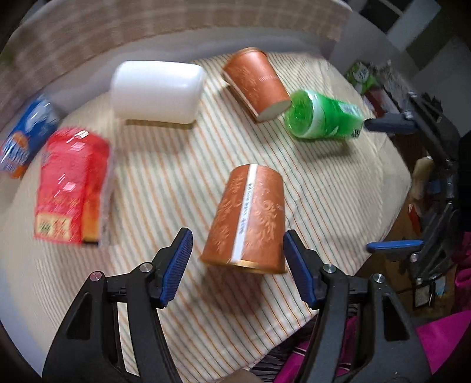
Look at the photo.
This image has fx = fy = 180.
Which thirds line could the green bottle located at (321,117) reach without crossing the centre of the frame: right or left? right
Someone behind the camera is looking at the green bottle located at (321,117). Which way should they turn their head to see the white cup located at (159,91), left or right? left
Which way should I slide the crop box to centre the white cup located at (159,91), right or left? left
